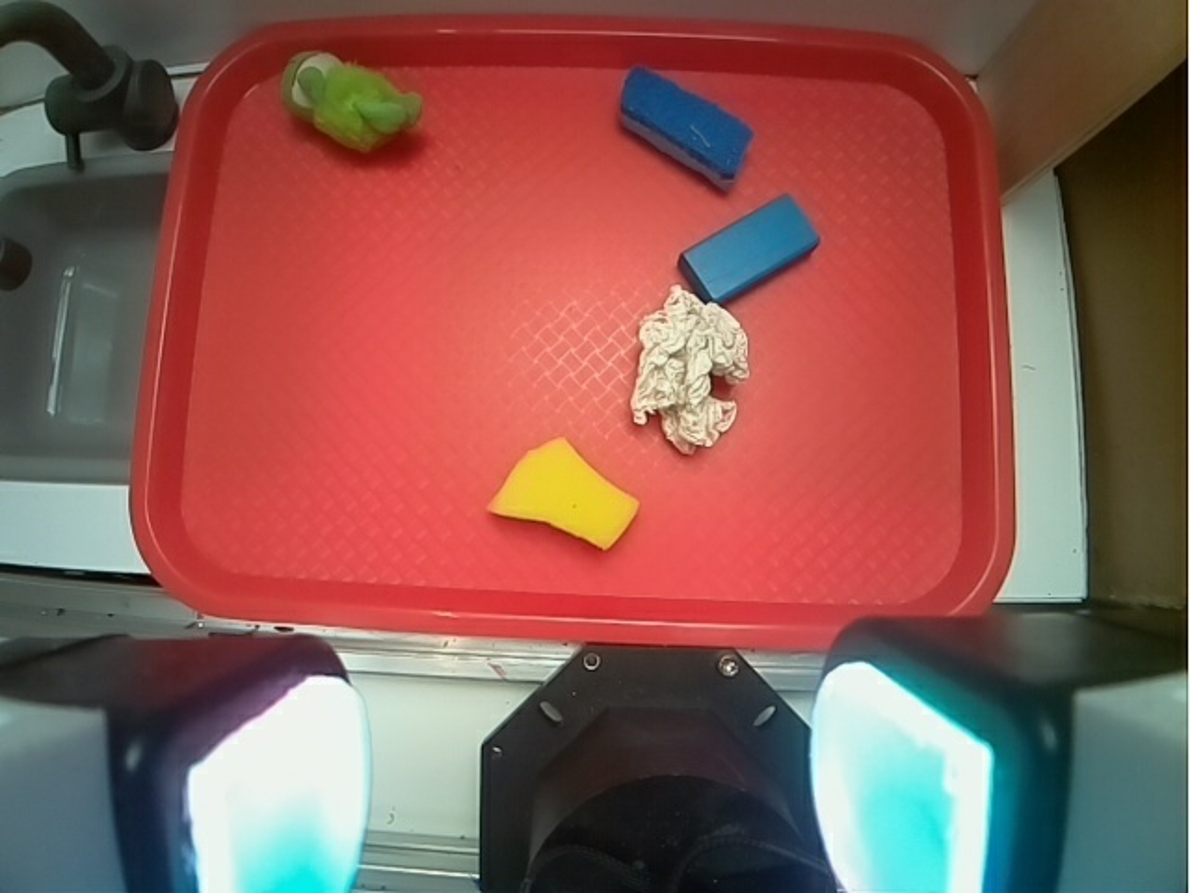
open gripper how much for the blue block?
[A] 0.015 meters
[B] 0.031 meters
[B]

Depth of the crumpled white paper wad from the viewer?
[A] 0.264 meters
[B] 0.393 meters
[A]

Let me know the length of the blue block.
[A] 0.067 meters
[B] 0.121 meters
[A]

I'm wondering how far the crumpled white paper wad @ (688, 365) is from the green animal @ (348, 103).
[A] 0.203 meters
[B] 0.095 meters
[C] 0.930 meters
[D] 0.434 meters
[A]

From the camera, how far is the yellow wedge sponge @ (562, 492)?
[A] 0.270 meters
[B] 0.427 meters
[A]

